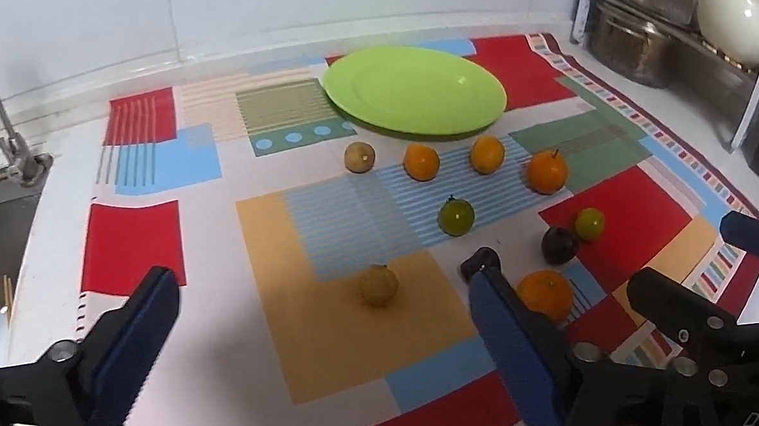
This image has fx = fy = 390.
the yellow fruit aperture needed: 3 centimetres
